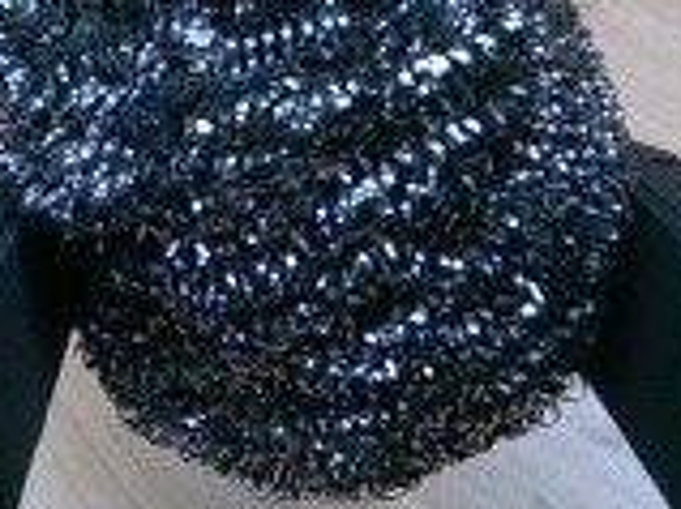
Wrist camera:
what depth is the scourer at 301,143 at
about 7.3 centimetres
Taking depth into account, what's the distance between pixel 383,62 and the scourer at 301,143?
about 1.0 centimetres
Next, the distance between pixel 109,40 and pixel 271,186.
about 2.1 centimetres
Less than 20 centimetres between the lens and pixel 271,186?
yes
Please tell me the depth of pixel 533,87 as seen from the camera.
about 7.9 centimetres
